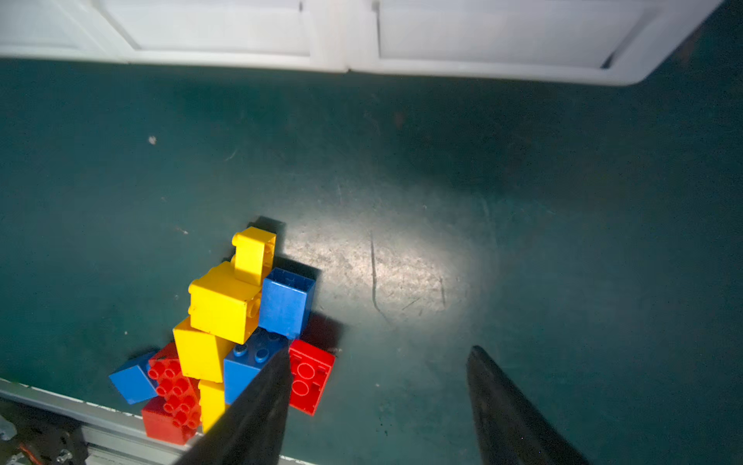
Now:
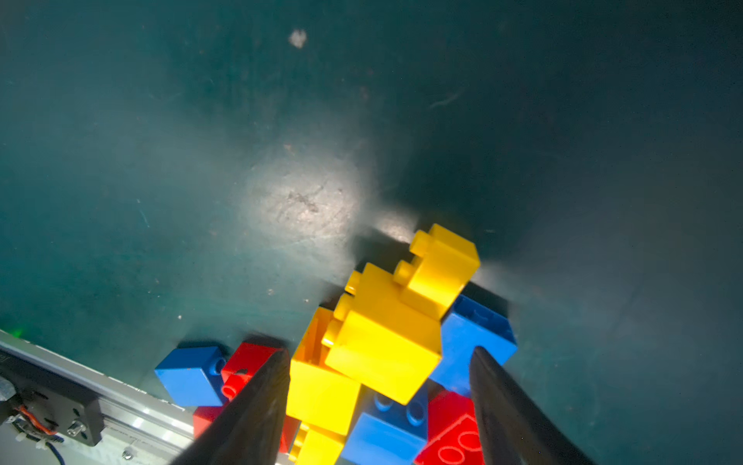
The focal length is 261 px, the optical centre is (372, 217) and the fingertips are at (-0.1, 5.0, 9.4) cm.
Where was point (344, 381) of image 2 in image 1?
[206, 336]
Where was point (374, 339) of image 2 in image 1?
[210, 301]
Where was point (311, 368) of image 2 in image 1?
[185, 332]
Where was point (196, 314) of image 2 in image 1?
[136, 328]
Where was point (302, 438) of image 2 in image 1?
[199, 396]
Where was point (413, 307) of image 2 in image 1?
[241, 280]
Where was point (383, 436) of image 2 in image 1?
[240, 374]
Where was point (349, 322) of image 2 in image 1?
[194, 292]
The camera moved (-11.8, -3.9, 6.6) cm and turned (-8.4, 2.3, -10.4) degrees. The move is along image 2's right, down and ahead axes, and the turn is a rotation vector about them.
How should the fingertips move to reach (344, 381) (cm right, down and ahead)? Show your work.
In image 1: (206, 336)
Lens distortion: small
Without the rotation = (206, 336) rotated by (8.4, -2.3, 10.4) degrees = (184, 264)
Shift in x = 184 − 344 = -160 px
Pixels from centre = 184 − 372 = -188 px
Depth = (focal length × move right − pixels from centre × move ahead) / shift = (261 × (-11.8) − (-188) × 6.6) / (-160) = (-3079.8 − (-1240.8)) / (-160) = -1839 / (-160) = 11.5 cm
Right of the camera ≈ -1.2 cm
Down from the camera ≈ 6.8 cm
From the fingertips = (right, down, depth) − fingertips = (-1.2, 6.8, 11.5) − (-0.1, 5.0, 9.4) = (-1.1, 1.8, 2.1) cm
Would closing now pinch that exact spot? no
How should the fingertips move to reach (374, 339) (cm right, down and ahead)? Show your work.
In image 1: (210, 301)
Lens distortion: small
Without the rotation = (210, 301) rotated by (8.4, -2.3, 10.4) degrees = (191, 231)
Shift in x = 191 − 374 = -183 px
Pixels from centre = 191 − 372 = -181 px
Depth = (focal length × move right − pixels from centre × move ahead) / shift = (261 × (-11.8) − (-181) × 6.6) / (-183) = (-3079.8 − (-1194.6)) / (-183) = -1885.2 / (-183) = 10.3 cm
Right of the camera ≈ 0.1 cm
Down from the camera ≈ 4.5 cm
From the fingertips = (right, down, depth) − fingertips = (0.1, 4.5, 10.3) − (-0.1, 5.0, 9.4) = (0.2, -0.5, 0.9) cm
Would closing now pinch that exact spot? maybe
